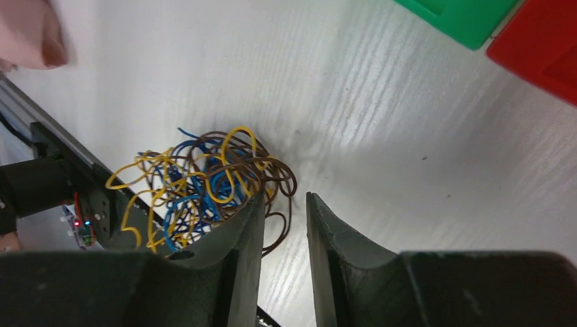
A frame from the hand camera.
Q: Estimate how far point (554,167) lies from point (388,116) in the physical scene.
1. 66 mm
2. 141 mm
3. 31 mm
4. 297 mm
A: 1
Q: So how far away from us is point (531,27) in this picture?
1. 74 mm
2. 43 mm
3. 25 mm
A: 1
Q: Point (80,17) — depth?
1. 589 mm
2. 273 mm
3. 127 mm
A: 2
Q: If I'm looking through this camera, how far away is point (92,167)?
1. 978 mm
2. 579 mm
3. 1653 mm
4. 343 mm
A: 4
